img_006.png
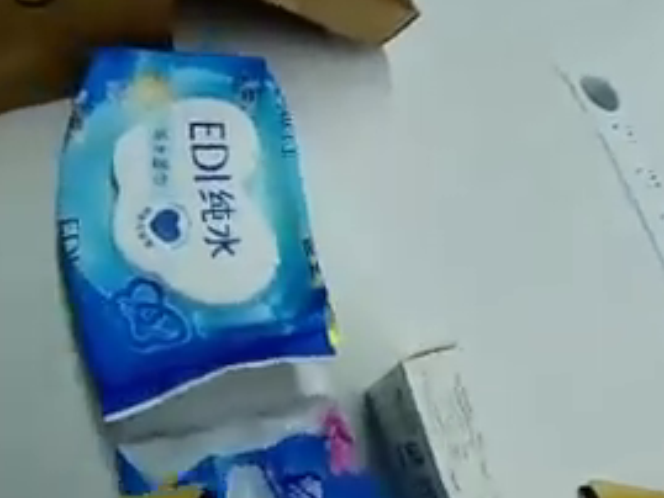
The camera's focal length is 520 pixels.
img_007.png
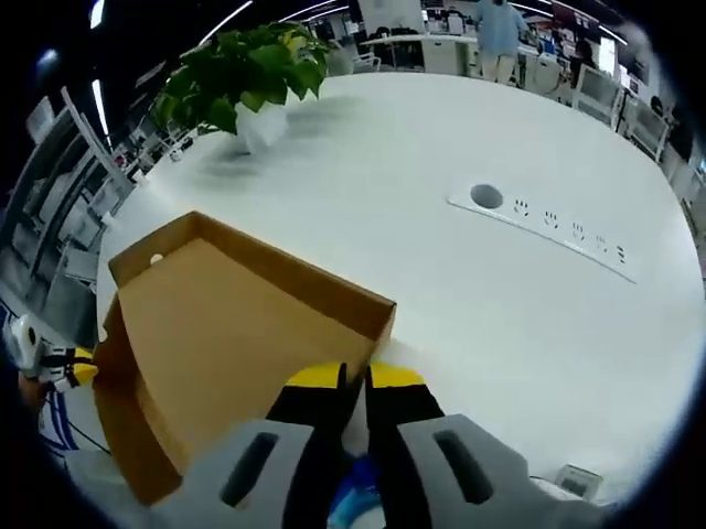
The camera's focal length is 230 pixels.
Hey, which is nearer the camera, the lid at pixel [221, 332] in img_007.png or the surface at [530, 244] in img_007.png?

The lid at pixel [221, 332] in img_007.png.

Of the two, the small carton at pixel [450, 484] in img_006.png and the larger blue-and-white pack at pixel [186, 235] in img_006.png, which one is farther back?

The larger blue-and-white pack.

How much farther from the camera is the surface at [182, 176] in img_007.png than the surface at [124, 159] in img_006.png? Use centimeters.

31.6 centimeters.

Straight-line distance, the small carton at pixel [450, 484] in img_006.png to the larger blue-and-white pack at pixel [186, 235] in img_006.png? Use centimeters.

14.7 centimeters.

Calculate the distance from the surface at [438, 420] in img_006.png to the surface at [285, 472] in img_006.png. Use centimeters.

6.0 centimeters.

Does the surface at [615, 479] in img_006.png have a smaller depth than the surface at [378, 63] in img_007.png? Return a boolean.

True

